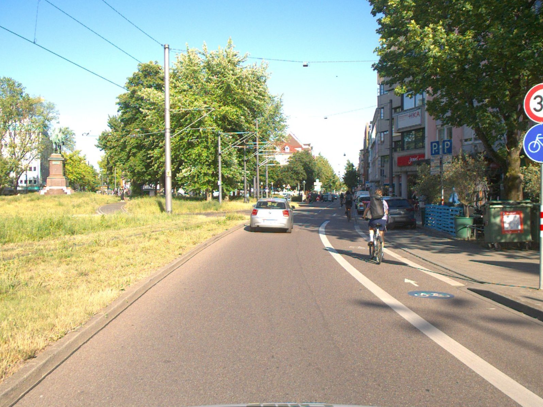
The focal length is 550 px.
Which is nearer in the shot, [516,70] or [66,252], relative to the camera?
[66,252]

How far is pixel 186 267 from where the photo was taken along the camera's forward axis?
11.9 metres

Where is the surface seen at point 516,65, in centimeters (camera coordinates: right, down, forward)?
(714, -383, 1609)

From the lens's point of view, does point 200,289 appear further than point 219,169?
No

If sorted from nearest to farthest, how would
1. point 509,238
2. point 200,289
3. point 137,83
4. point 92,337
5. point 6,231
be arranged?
point 92,337, point 200,289, point 509,238, point 6,231, point 137,83

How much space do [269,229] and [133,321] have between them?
726 inches

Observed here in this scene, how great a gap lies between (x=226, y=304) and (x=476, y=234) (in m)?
13.2

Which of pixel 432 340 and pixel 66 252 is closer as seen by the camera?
pixel 432 340

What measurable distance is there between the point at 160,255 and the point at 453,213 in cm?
1233

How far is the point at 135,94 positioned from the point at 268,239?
157 ft

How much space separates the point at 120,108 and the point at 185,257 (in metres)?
56.2

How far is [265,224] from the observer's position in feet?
72.5

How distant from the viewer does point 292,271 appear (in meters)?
11.5

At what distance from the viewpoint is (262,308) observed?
7568 millimetres

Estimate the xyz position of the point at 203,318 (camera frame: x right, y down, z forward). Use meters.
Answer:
(-0.86, 1.38, 6.90)

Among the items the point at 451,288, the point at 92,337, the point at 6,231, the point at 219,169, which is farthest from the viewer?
the point at 219,169

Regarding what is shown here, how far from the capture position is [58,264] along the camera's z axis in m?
11.3

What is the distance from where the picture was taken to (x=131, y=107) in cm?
6251

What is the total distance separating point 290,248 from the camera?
16.5 m

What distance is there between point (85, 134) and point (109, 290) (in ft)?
106

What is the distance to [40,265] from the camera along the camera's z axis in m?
11.3

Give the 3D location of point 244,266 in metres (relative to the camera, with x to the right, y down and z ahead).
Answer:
(-0.60, 1.34, 12.26)

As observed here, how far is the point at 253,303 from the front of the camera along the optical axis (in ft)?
26.0
